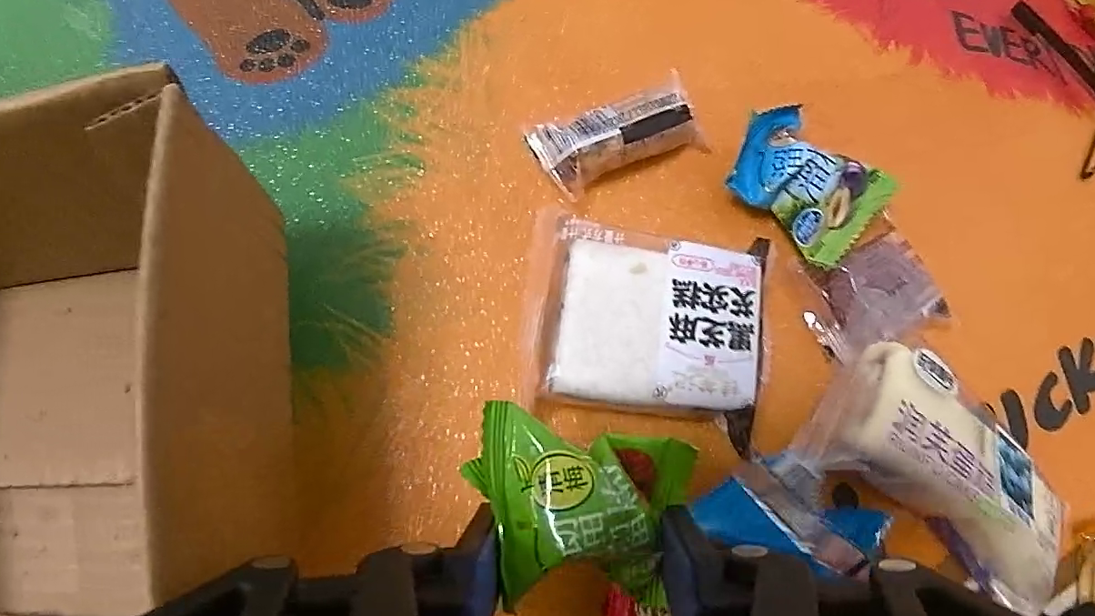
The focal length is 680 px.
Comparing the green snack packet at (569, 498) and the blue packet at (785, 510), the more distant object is the blue packet.
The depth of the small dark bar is 22.0 centimetres.
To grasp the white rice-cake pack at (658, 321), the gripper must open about 6.7 centimetres.
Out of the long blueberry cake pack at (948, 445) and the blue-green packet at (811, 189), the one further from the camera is the blue-green packet.
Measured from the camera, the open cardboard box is 18.2 centimetres away.
